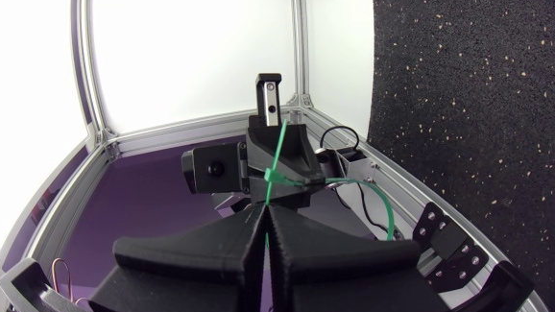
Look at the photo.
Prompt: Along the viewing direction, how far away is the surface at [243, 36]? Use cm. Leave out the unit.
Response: 64.4

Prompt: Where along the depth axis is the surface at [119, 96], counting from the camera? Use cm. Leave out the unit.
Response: 58.5

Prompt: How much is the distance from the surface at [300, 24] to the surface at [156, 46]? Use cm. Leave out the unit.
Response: 48.4

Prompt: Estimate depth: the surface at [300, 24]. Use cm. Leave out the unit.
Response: 64.4

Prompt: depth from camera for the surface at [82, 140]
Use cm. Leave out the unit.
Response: 48.0

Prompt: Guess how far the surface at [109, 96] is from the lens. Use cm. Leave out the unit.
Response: 56.9

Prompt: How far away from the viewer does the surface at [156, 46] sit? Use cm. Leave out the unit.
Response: 56.4

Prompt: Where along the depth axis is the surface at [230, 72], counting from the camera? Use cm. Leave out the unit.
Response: 68.8

